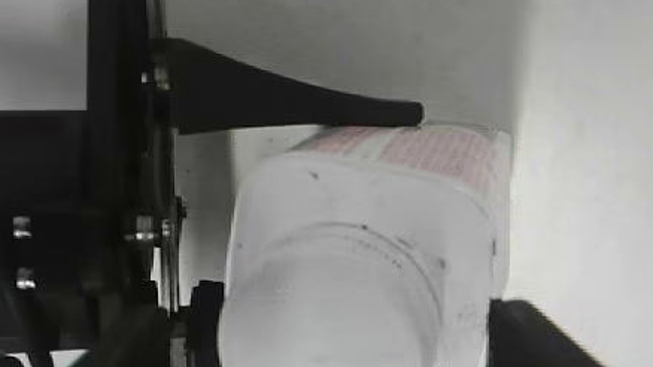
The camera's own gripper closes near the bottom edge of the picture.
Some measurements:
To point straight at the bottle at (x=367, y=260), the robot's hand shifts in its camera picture up.
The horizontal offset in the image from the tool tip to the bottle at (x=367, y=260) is 0.6 cm to the right.
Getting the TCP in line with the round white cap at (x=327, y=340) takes 0.0 cm to the left and 0.5 cm up.
